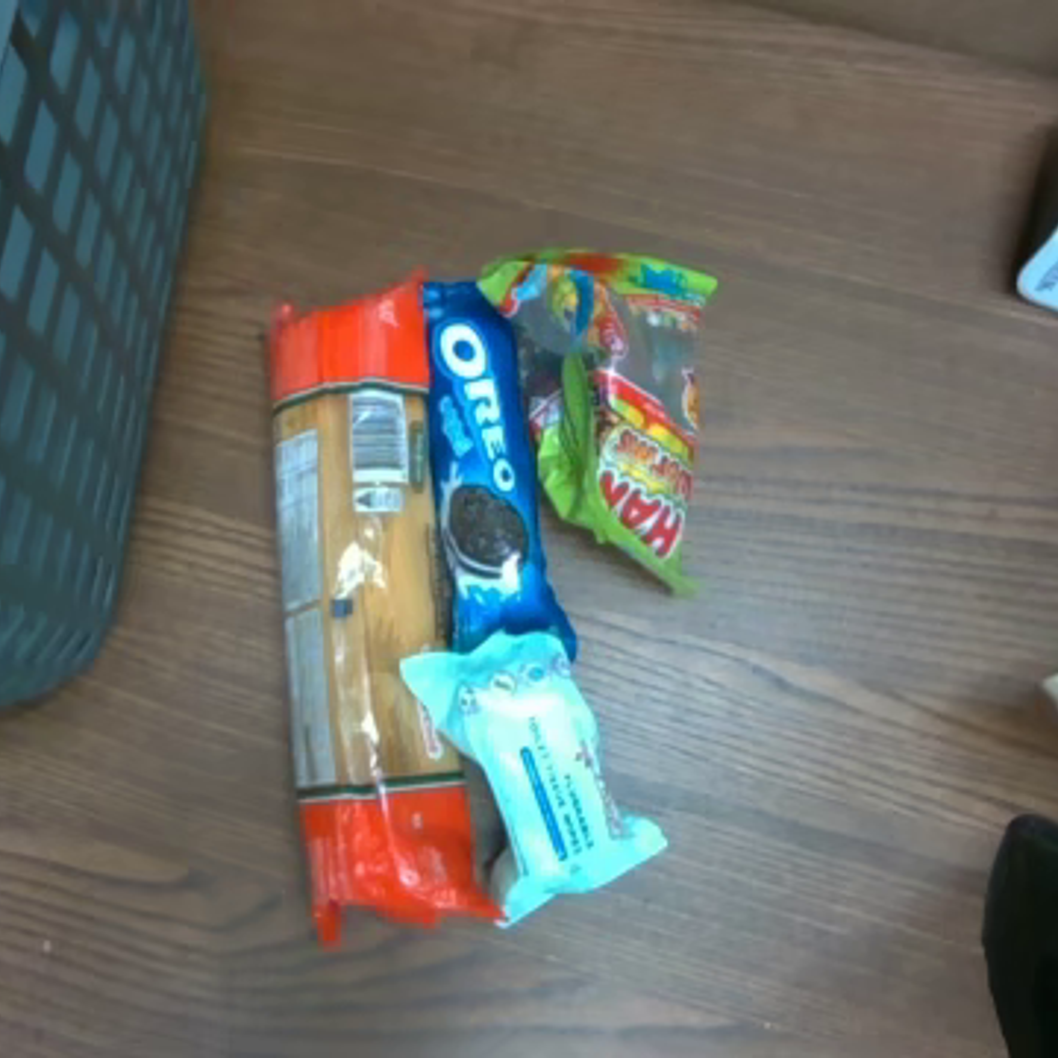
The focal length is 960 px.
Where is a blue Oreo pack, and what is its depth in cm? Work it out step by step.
Location: (480, 454)
Edges: (469, 284), (513, 634)
Size in the image = √((513 - 469)² + (634 - 284)²) = 353 px
Real size ≈ 17.3 cm
Distance = focal length · real size / size in the image = 960 · 17.3 / 353 = 47.0 cm
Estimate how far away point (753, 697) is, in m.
0.457
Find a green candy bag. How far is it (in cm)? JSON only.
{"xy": [603, 310], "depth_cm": 43.0}
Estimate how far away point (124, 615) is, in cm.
46.2
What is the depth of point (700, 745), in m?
0.452
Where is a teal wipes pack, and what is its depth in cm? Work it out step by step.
Location: (501, 695)
Edges: (487, 643), (586, 888)
Size in the image = √((586 - 487)² + (888 - 643)²) = 264 px
Real size ≈ 11.1 cm
Distance = focal length · real size / size in the image = 960 · 11.1 / 264 = 40.4 cm
